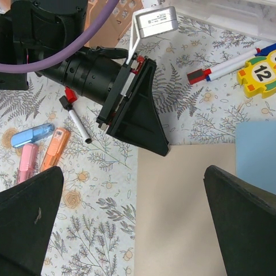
**Still short of the little owl at <271, 71> after the jaws advance 0.32 metres straight ahead?**
No

**what sideways move puts the gripper in line with the little owl at <271, 71>?**
About 0.179 metres to the right, I think.

